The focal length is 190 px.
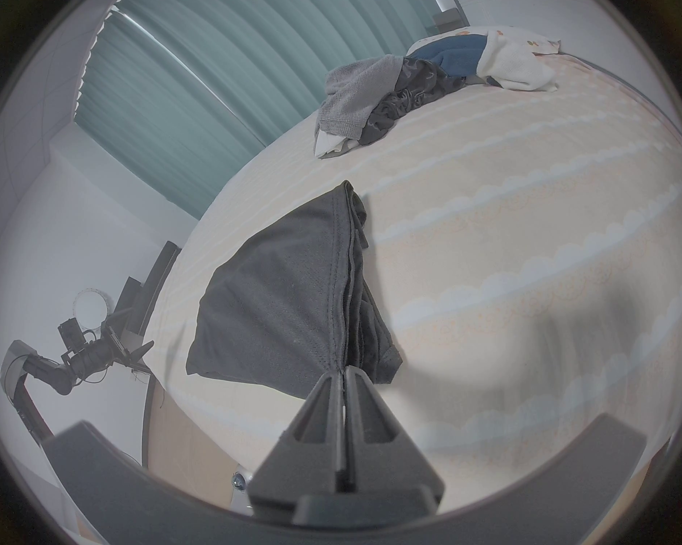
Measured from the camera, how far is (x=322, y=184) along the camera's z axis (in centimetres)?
28.2

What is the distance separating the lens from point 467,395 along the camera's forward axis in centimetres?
7.7

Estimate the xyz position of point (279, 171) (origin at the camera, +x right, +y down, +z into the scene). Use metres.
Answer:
(-0.174, -0.287, 0.481)

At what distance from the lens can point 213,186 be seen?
5.736 feet

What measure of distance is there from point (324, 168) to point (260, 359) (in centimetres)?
31.7

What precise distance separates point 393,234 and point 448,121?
21.7cm

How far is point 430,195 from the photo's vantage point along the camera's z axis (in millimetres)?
156

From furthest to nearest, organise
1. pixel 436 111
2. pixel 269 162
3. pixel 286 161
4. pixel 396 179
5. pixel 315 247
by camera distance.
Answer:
1. pixel 269 162
2. pixel 286 161
3. pixel 436 111
4. pixel 396 179
5. pixel 315 247

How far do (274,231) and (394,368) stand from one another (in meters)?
0.183

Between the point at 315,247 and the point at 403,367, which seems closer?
the point at 403,367

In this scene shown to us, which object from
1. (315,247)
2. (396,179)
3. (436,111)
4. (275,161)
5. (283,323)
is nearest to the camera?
(283,323)

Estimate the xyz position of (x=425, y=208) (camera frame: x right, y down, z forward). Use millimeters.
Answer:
(75, -56, 153)

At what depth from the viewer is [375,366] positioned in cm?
10.2

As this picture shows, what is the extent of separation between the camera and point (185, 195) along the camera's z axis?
5.852 feet

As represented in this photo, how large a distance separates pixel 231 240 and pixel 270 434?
1.343ft

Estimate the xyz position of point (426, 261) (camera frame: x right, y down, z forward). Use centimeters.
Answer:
(6.2, -0.8, 13.0)

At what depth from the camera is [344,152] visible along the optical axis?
1.006ft

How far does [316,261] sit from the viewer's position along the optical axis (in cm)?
15.0

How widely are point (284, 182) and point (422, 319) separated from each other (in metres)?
0.410

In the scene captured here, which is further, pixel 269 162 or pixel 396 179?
pixel 269 162

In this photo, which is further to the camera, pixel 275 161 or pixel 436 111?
pixel 275 161

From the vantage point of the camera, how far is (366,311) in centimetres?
11.8
